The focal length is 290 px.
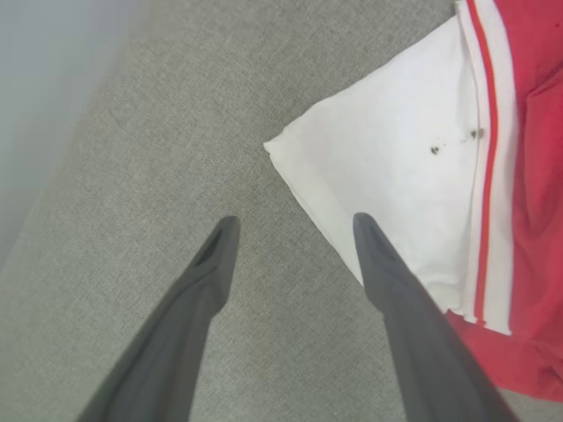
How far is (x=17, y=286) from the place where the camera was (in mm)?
220

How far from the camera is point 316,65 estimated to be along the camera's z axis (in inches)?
5.90

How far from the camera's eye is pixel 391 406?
0.165 metres

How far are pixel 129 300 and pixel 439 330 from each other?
0.189m

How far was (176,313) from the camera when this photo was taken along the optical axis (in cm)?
7.2

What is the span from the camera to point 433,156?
13.9 centimetres

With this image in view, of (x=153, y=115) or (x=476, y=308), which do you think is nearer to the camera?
(x=476, y=308)

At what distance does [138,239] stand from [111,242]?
20mm

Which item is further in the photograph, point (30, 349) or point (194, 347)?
point (30, 349)

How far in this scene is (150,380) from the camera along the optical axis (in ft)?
0.196

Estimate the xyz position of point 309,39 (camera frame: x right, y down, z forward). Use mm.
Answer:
(15, -92, 150)

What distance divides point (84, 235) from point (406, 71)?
8.58 inches

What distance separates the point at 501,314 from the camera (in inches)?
4.63

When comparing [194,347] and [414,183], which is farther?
[414,183]

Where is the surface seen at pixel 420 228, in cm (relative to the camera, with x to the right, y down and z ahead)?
(7.3, 0.9, 14.5)

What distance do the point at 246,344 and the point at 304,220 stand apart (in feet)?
0.278

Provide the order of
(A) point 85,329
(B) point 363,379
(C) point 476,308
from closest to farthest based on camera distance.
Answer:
(C) point 476,308 → (B) point 363,379 → (A) point 85,329

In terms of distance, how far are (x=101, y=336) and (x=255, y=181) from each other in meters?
0.150

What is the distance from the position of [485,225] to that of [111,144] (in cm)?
21.9

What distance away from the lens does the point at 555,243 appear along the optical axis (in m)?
0.105

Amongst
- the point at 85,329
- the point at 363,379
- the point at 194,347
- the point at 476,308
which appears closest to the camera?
the point at 194,347

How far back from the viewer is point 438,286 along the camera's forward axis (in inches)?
5.58

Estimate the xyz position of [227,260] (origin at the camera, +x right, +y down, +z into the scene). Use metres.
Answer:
(-0.017, 0.015, 0.093)
